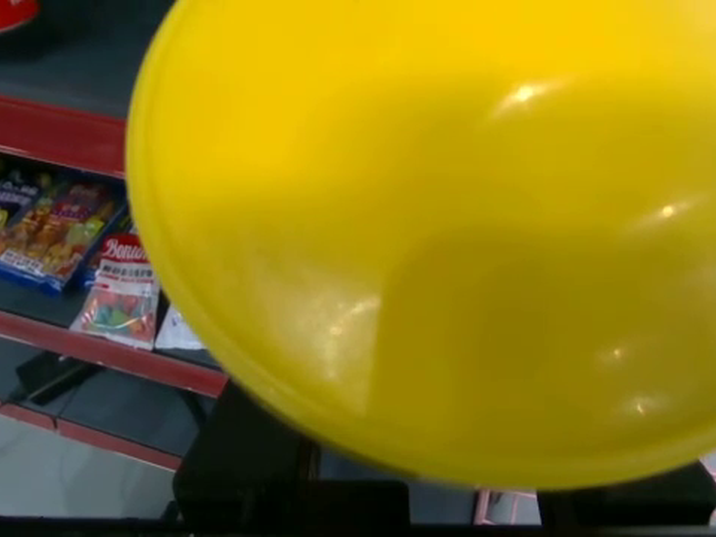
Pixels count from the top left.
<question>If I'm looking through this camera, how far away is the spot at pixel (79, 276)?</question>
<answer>The camera is separated from the spot at pixel (79, 276) by 0.747 metres.</answer>
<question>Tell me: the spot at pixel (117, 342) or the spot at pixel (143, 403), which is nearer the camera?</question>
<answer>Comparing the spot at pixel (117, 342) and the spot at pixel (143, 403), the smaller distance from the camera belongs to the spot at pixel (117, 342).</answer>
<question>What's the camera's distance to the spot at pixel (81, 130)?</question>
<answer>The z-distance from the camera to the spot at pixel (81, 130) is 0.330 metres.</answer>
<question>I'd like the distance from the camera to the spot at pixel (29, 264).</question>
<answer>The depth of the spot at pixel (29, 264) is 0.741 metres.</answer>
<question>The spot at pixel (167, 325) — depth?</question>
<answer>The camera sees the spot at pixel (167, 325) at a depth of 0.697 metres.</answer>
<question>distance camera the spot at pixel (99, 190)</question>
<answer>Measured from the camera, the spot at pixel (99, 190) is 0.824 metres away.</answer>
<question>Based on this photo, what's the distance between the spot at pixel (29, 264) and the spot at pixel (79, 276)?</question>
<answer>The actual distance between the spot at pixel (29, 264) and the spot at pixel (79, 276) is close to 0.074 metres.</answer>
